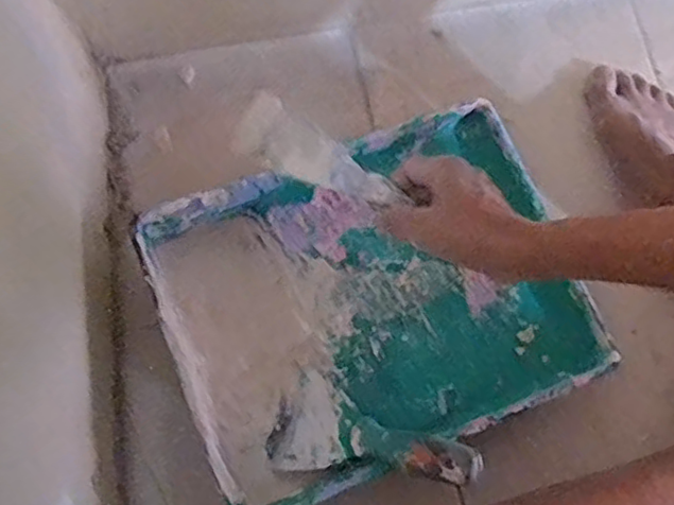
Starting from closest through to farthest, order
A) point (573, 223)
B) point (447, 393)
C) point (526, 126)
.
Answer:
point (573, 223), point (447, 393), point (526, 126)

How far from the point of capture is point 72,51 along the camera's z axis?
23.89 inches

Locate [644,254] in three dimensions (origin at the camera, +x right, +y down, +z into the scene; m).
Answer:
(0.175, 0.001, 0.380)

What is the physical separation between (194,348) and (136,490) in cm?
13.8

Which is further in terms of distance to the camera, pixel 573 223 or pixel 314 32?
pixel 314 32

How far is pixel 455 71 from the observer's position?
0.684 m

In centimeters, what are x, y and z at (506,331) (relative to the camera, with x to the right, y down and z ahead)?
(15.3, 7.1, 60.4)

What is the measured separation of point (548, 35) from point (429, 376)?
0.372 meters

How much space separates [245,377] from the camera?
59.8cm

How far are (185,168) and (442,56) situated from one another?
0.286 meters

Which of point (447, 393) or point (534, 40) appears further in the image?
point (534, 40)

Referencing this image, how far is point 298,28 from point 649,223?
1.414ft

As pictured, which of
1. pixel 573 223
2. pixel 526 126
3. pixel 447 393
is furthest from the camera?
pixel 526 126

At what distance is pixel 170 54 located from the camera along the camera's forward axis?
686 mm

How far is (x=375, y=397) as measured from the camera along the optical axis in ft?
1.923

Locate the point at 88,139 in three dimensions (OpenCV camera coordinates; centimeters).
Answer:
(-23.2, -10.5, 62.4)

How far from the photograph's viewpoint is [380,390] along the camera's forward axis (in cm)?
58.7

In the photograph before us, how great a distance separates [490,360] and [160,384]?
0.300m

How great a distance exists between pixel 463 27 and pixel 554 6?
0.096m

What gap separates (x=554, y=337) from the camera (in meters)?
0.598

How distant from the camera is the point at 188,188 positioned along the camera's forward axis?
670 millimetres

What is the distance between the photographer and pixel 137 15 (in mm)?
628

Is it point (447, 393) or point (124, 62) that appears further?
point (124, 62)
